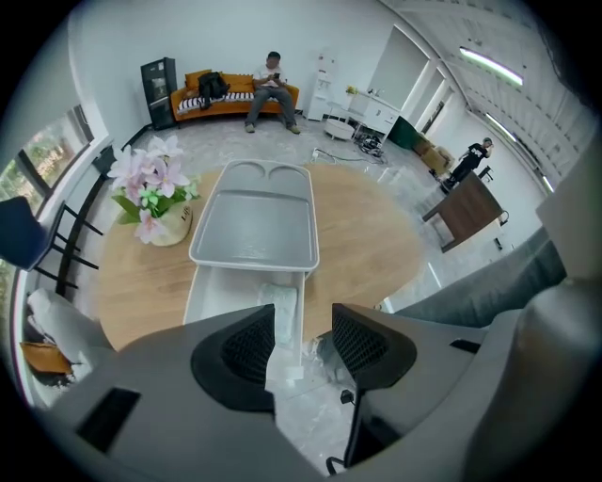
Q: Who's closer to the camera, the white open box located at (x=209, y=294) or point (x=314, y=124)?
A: the white open box located at (x=209, y=294)
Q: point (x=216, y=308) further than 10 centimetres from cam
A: yes
